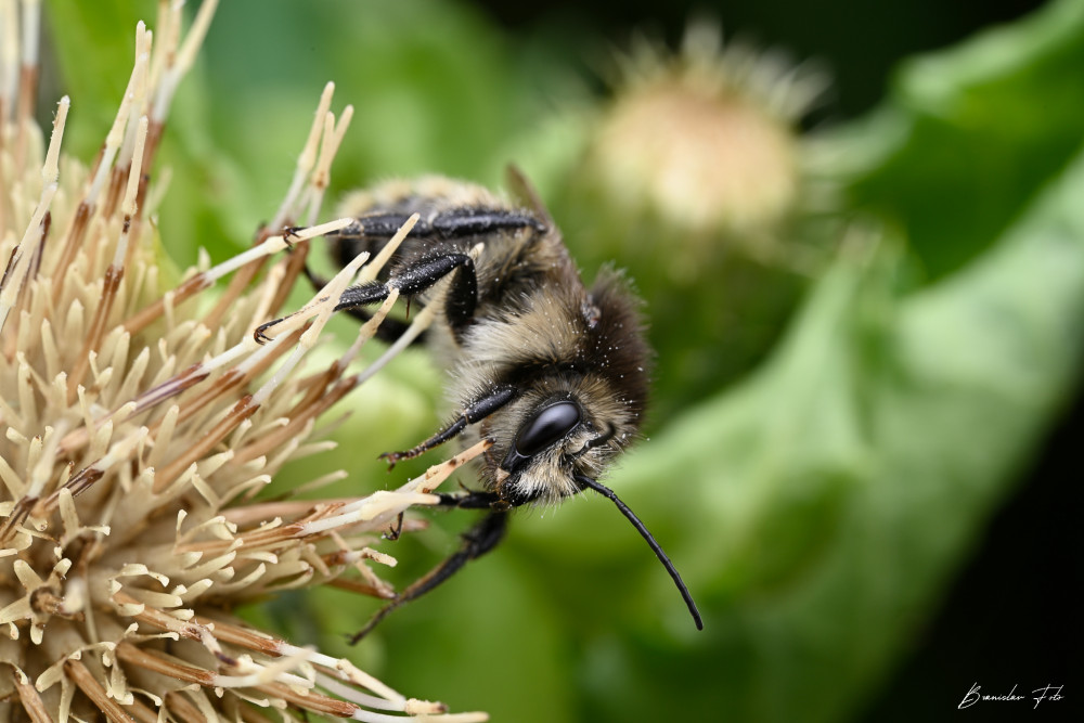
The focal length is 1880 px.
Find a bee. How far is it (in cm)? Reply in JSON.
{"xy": [507, 351], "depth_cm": 5.0}
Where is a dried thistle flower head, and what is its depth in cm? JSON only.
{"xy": [706, 134], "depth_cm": 7.2}
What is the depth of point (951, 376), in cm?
6.7
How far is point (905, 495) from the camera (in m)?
0.07
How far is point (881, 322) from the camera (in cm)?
6.7
